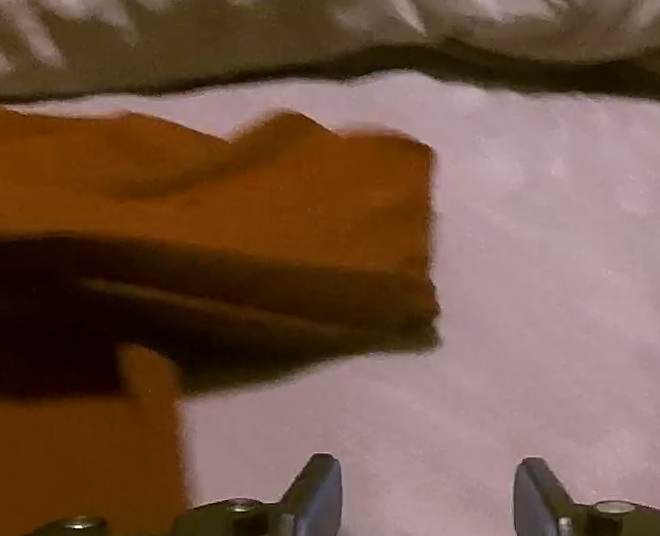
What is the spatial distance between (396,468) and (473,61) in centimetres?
42.3

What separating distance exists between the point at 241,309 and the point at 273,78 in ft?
1.190

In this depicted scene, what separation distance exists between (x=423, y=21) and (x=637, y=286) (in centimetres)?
30.5

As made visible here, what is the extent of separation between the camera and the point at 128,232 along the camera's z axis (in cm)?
19.2

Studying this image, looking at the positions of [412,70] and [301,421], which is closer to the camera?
[301,421]

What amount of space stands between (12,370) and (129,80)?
14.35 inches

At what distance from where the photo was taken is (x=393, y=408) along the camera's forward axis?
229 mm

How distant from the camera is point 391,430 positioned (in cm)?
22.0

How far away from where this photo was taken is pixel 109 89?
537 mm

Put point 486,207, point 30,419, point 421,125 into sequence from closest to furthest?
point 30,419, point 486,207, point 421,125

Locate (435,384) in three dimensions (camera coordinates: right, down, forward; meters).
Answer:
(0.035, 0.039, 0.240)

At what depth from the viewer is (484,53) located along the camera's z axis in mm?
549

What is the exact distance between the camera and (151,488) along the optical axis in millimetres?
178

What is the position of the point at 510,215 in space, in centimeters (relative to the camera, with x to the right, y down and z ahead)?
(9.0, -2.7, 35.7)

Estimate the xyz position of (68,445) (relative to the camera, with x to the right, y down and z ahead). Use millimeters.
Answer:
(-74, 48, 191)

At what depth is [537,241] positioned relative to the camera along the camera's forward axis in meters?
0.336

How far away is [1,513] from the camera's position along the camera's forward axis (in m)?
0.176

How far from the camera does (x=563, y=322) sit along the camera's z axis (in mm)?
276

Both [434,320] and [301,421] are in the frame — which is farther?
[434,320]

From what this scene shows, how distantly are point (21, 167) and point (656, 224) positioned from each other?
352 millimetres

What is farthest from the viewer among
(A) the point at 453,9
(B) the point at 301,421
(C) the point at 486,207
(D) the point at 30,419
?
(A) the point at 453,9

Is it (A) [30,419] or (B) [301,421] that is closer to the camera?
(A) [30,419]

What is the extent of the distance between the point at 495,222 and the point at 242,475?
0.201m
